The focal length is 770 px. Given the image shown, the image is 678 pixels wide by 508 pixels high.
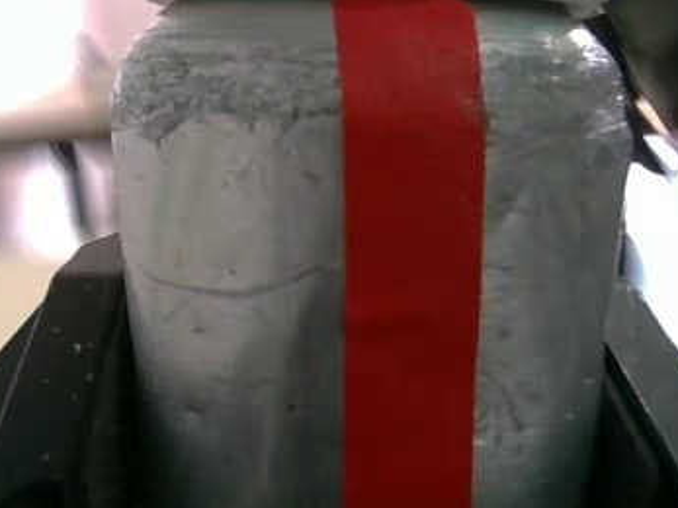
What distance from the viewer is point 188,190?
0.059 meters

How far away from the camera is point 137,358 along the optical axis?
0.069 meters

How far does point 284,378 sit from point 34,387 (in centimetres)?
2.1

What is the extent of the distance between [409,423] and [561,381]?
0.013 meters

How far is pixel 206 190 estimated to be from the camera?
59 millimetres

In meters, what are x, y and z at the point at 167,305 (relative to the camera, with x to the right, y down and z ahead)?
(-0.014, 0.004, 0.064)

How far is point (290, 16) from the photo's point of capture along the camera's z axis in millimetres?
59

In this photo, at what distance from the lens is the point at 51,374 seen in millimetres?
64

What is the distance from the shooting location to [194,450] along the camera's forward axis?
0.216 ft

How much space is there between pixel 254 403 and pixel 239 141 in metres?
0.021

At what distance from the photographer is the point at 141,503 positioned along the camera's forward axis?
75 millimetres

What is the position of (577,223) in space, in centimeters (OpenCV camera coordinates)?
(1.9, -0.2, 6.2)

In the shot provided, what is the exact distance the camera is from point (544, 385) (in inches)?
2.51
